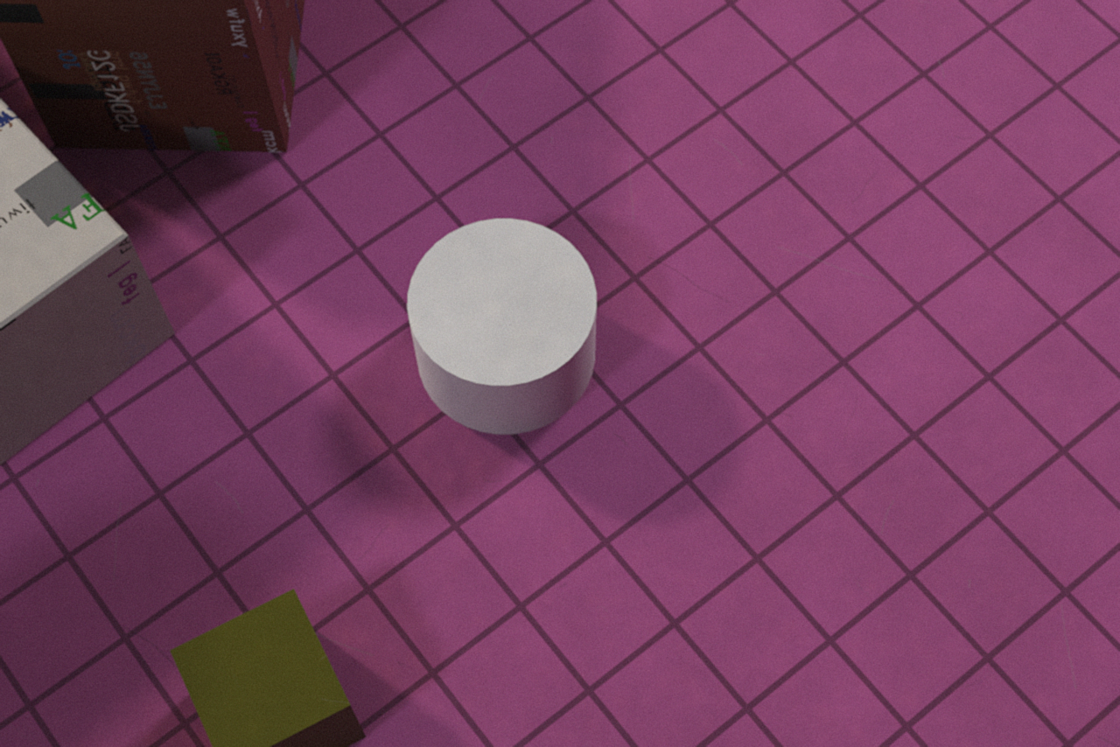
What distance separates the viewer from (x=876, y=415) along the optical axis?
16.54 inches

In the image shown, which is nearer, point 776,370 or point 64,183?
point 64,183

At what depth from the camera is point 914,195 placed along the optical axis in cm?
44.9

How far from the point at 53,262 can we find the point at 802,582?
194 millimetres

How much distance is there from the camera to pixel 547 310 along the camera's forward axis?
1.316ft

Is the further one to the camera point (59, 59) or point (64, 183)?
point (59, 59)

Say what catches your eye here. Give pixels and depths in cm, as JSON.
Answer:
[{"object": "cube", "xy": [267, 681], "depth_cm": 36.1}]

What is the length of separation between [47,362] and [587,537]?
0.138 m

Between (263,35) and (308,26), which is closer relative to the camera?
(263,35)

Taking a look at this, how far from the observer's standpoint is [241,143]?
452 millimetres

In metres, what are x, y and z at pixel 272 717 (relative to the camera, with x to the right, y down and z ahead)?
(-0.062, 0.075, 0.357)

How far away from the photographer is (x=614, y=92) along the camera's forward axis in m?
0.464

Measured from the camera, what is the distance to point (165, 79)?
0.426m

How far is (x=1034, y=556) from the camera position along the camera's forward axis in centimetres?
40.4

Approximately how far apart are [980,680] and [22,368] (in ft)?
0.788

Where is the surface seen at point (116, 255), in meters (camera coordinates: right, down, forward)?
(-0.105, -0.028, 0.388)

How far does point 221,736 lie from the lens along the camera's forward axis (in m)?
0.355

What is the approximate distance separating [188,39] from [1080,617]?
261 millimetres
